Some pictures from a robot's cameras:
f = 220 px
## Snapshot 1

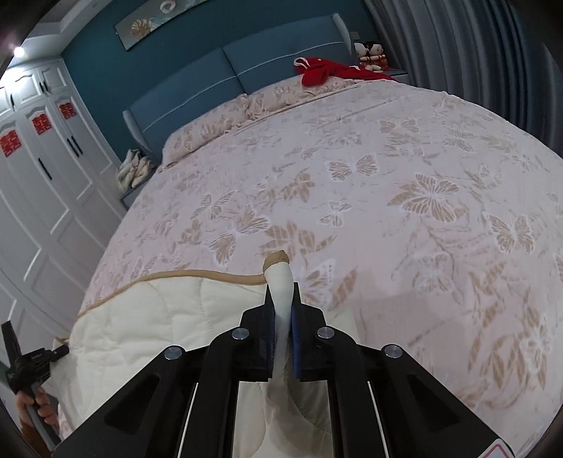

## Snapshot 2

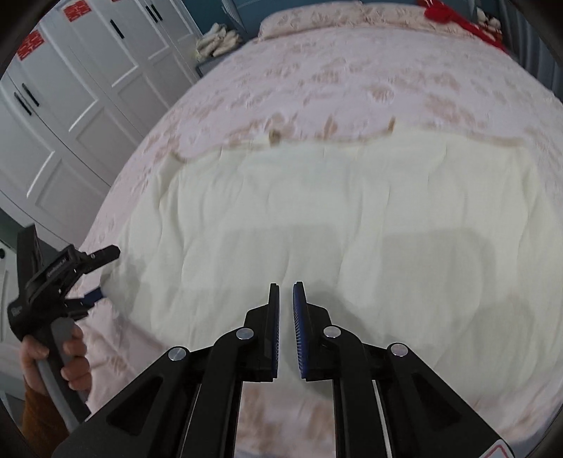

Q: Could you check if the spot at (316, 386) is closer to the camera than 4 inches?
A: No.
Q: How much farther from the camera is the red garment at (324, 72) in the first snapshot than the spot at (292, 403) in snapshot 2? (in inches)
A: 35.4 inches.
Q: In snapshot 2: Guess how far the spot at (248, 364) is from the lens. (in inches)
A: 2.6 inches.
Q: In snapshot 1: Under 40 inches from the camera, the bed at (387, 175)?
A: Yes.
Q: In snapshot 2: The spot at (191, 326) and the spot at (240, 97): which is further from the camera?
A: The spot at (240, 97).
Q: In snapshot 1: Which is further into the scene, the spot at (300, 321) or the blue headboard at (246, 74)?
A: The blue headboard at (246, 74).
